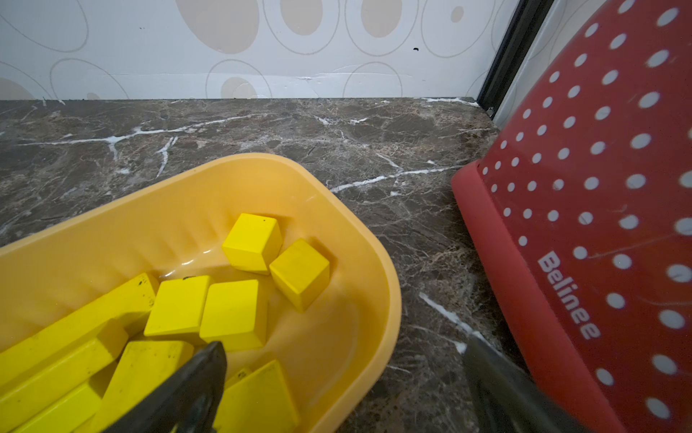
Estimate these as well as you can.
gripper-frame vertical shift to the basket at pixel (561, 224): Up 0.021 m.
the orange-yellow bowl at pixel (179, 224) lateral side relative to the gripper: Left.
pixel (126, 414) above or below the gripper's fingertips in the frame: Below.
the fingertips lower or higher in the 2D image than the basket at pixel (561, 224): Lower.
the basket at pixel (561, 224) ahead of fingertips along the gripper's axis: 0.060 m.
